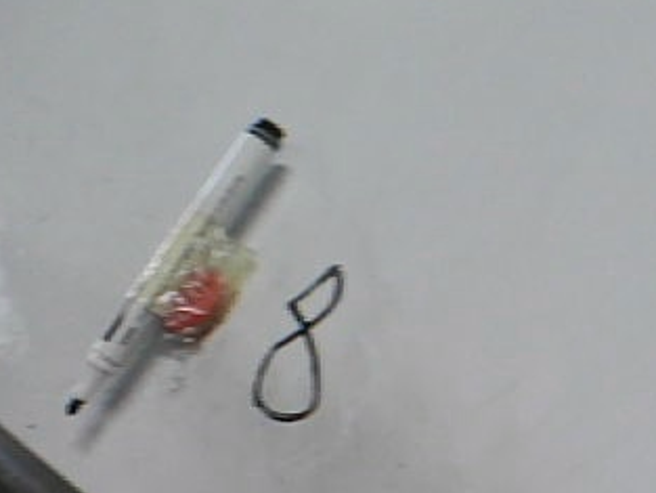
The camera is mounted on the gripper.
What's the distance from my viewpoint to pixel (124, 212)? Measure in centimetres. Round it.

48 cm

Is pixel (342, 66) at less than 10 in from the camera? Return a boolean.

false

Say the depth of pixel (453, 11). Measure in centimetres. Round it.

41 cm

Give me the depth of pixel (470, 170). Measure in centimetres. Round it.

37 cm

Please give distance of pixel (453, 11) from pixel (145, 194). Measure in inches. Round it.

6 in

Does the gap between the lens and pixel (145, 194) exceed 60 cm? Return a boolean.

false

